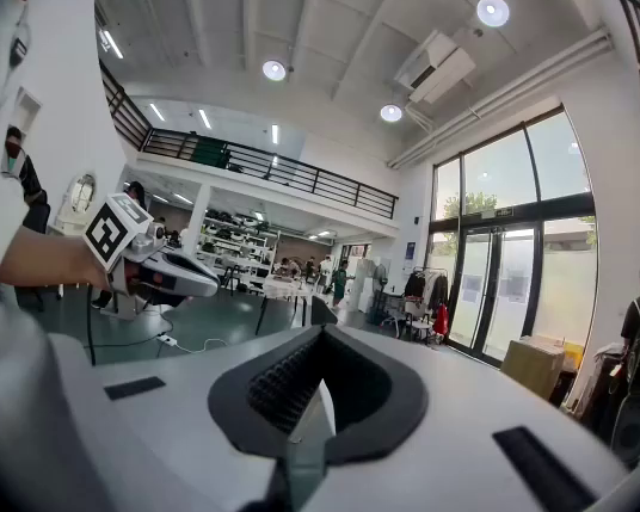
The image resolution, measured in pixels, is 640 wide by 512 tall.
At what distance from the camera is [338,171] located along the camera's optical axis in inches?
194.80

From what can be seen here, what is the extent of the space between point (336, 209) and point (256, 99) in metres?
4.134

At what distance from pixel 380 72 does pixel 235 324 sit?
6.329m

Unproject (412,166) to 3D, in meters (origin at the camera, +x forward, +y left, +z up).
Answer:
(4.818, -2.887, 2.749)

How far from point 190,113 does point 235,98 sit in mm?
2829

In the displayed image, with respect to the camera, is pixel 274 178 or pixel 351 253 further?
pixel 351 253

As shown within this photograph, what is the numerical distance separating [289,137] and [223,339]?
6.950 metres

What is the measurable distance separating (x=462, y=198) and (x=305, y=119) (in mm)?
4852

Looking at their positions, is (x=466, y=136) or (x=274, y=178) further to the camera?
(x=274, y=178)

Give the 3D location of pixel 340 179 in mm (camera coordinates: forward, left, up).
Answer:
(4950, -606, 2225)

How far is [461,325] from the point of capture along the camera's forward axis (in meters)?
2.977

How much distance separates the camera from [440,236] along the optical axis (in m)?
3.930

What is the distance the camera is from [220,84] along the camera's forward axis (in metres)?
3.609

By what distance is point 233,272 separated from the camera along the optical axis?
4404 mm

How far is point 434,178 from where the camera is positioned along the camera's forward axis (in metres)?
4.282

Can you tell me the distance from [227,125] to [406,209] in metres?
7.474

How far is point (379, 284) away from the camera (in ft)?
14.721

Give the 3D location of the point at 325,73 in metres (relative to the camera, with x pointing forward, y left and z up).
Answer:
(3.506, -0.108, 4.939)

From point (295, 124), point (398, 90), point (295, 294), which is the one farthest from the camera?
point (295, 124)

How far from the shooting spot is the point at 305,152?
4.805m

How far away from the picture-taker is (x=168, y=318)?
208.3 cm

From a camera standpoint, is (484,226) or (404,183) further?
(404,183)

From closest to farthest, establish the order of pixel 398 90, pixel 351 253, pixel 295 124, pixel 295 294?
pixel 295 294 → pixel 398 90 → pixel 295 124 → pixel 351 253
